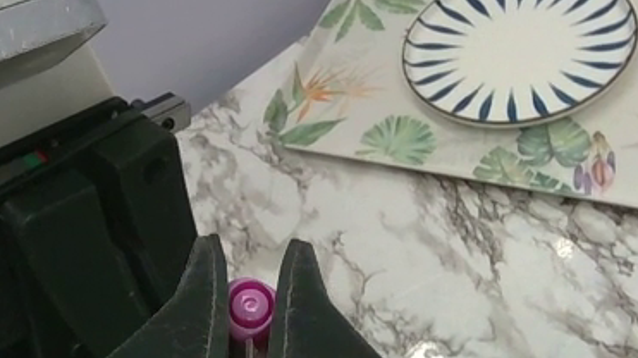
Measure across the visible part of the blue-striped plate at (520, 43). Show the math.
Actual size ≈ 20.0 cm
Edges: (405, 68), (634, 22)
Size in pixels = sqrt((634 - 405)^2 + (68 - 22)^2) = 234 px
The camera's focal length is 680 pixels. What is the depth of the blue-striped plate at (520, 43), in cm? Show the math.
Depth = focal length * actual size / size in pixels = 680 * 20.0 / 234 = 58.1 cm
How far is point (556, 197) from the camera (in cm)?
52.5
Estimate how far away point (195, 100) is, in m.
0.778
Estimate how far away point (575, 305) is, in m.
0.469
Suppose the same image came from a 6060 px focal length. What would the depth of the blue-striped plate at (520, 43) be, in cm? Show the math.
Depth = focal length * actual size / size in pixels = 6060 * 20.0 / 234 = 517.9 cm
